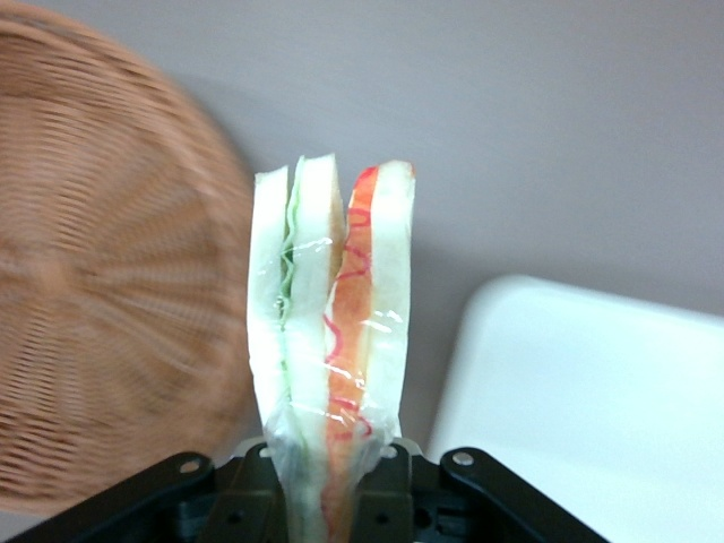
Operator: If I'm looking through this camera, how far away is the wrapped sandwich at <330, 341>? (Unit: inches)
Robot: About 4.7 in
Operator: Range to the spot at pixel <348, 386>? (Unit: inches)
Robot: About 4.6 in
Operator: Quick one: depth of the spot at pixel <180, 429>? (Unit: inches)
Robot: About 10.8 in
Operator: Give me the depth of the spot at pixel <145, 66>. (Unit: inches)
Robot: About 8.7 in
Operator: What's the distance to the spot at pixel <233, 85> from the camera position? (Unit: inches)
Robot: About 10.8 in
Operator: How far off is the spot at pixel <537, 372> from whoever took this picture? (Unit: inches)
Robot: About 12.0 in
Operator: What's the depth to the spot at pixel <654, 259>? (Unit: inches)
Robot: About 11.4 in
Operator: Give me the depth of the spot at pixel <174, 71>. (Unit: inches)
Robot: About 10.7 in
